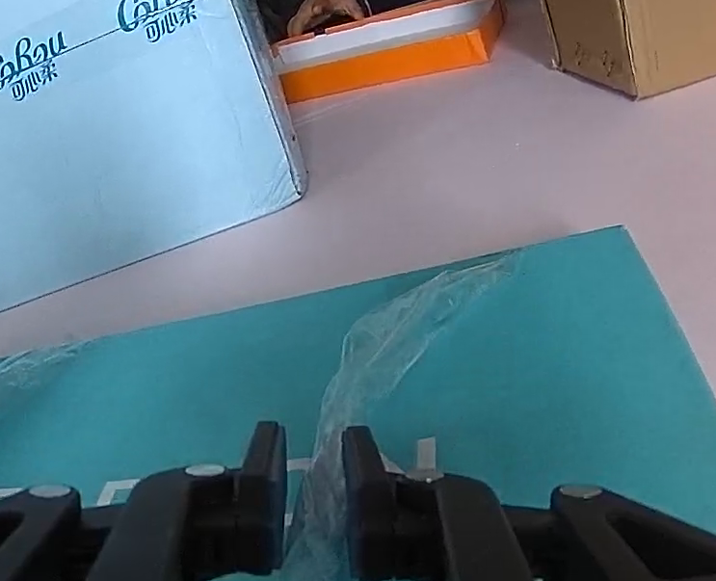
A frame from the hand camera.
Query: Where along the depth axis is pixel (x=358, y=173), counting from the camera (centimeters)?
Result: Around 42.4 centimeters
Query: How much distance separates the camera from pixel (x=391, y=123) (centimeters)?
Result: Around 49.1 centimeters
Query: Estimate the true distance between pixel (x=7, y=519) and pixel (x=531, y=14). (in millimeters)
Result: Around 703 millimeters
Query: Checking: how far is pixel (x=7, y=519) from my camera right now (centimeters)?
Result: Around 8.0 centimeters
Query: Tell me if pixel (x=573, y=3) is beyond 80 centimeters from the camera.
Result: No
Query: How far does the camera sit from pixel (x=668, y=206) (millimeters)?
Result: Around 286 millimeters
